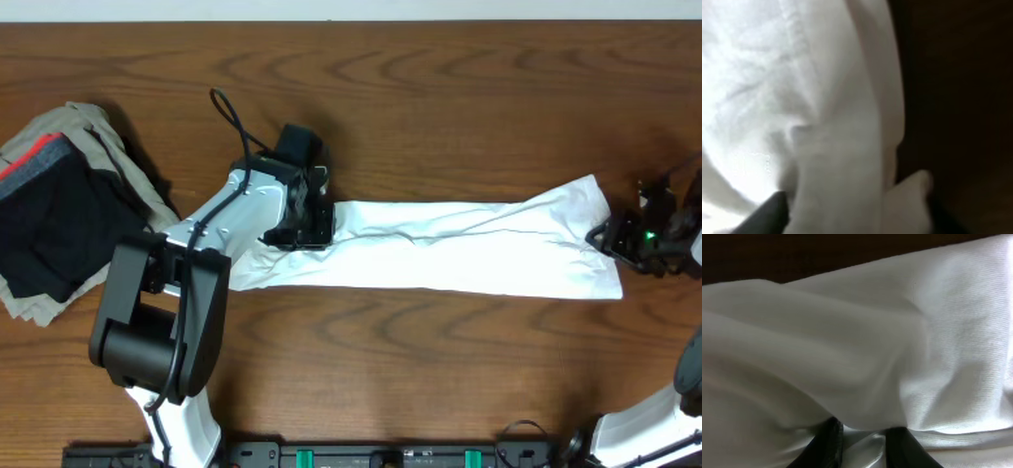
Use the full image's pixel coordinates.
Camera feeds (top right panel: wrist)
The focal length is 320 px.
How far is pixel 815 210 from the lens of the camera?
83mm

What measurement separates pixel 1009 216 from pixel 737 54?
0.092 meters

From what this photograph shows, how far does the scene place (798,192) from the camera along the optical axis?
0.284ft

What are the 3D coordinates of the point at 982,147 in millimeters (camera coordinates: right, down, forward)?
(33, 8, 85)

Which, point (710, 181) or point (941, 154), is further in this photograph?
point (710, 181)

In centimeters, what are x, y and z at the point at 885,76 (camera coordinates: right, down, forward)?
(0.7, -1.1, 8.4)

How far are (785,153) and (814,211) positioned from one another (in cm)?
2.0

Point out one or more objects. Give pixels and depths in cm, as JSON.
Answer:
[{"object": "shirt", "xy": [739, 73], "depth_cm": 9.8}]

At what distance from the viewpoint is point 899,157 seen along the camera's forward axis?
9.5 centimetres

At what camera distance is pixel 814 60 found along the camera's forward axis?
0.278ft

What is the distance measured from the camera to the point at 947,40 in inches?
3.21

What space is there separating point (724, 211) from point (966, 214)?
8.2 centimetres

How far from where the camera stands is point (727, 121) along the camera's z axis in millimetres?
105

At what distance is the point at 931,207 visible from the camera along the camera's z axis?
83mm

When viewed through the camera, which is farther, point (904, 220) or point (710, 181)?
point (710, 181)

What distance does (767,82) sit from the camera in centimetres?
9.4

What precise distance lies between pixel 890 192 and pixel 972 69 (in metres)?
0.038
